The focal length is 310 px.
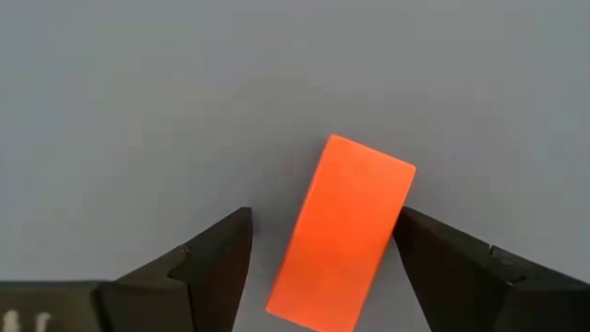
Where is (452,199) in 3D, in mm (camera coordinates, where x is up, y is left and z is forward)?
(-12, -55, 106)

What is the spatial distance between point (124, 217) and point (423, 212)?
0.345ft

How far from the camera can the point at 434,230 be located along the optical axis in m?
0.083

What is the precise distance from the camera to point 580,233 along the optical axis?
106 mm

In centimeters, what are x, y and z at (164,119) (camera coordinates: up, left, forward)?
(1.6, 4.6, 10.7)

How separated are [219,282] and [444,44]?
104 mm

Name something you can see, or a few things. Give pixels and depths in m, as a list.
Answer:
- orange-red block (342, 234): 0.090 m

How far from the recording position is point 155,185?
0.353 feet

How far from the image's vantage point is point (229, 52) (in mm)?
106

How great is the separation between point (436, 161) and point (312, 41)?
60 millimetres

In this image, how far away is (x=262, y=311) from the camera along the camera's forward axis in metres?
0.108

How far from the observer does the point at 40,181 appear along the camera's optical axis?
108 mm

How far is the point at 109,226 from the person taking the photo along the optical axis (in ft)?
0.344

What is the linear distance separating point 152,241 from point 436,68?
4.58 inches

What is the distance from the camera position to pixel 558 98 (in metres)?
0.105
